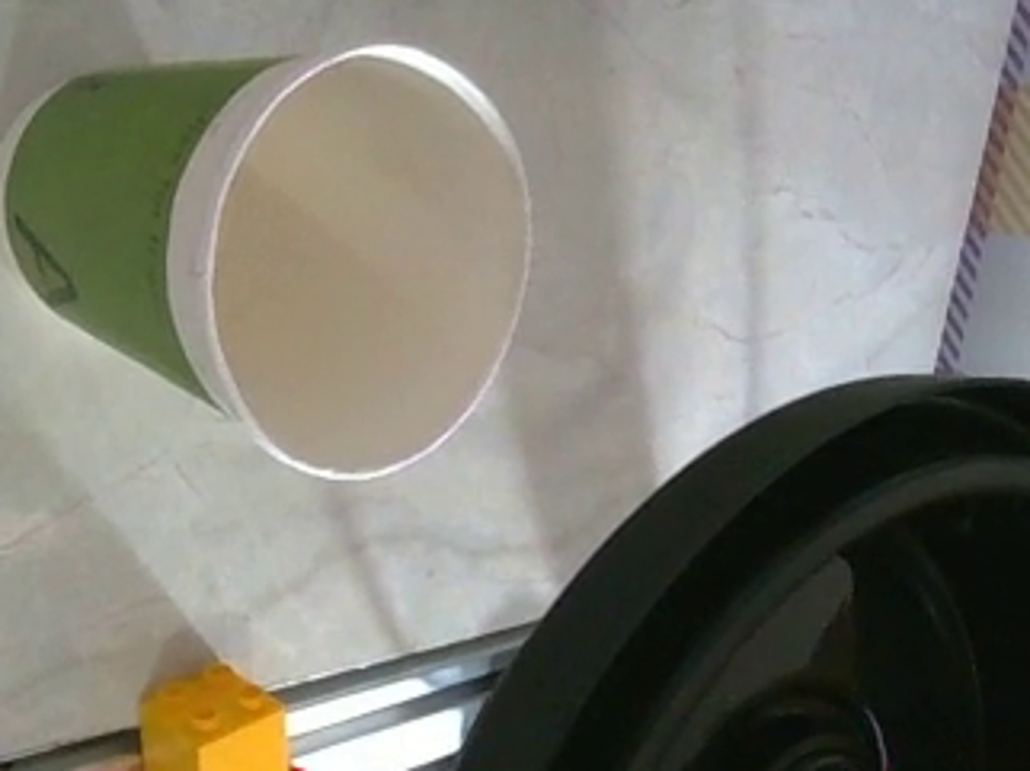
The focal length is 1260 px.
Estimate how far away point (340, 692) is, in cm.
43.9
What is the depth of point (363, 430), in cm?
27.0
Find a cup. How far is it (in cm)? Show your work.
Pixel: (299, 228)
Edges: (38, 293), (528, 246)
Span in the image = √((528 - 38)² + (293 - 246)²) = 492 px
True span ≈ 11.2 cm
Distance = focal length · true span / span in the image = 1260 · 11.2 / 492 = 28.7 cm
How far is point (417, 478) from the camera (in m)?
0.44
